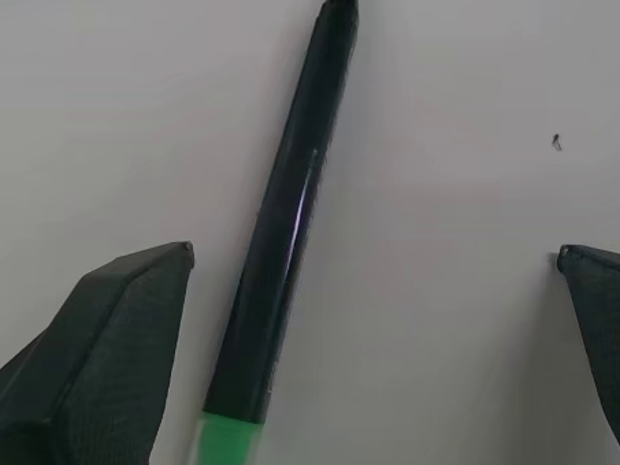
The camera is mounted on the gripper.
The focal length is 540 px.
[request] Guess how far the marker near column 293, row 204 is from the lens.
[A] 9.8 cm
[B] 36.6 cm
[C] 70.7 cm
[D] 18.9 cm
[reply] [A]
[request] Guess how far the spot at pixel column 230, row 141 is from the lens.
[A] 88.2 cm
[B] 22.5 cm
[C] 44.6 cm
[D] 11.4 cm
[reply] [D]
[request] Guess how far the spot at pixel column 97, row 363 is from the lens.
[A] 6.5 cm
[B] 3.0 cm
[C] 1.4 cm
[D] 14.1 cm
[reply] [A]
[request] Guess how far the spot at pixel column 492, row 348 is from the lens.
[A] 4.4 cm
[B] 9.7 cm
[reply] [B]
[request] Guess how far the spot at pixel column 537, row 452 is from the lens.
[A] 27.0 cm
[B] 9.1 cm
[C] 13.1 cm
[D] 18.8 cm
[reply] [B]
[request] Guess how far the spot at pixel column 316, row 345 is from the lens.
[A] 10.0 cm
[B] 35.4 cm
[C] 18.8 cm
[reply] [A]
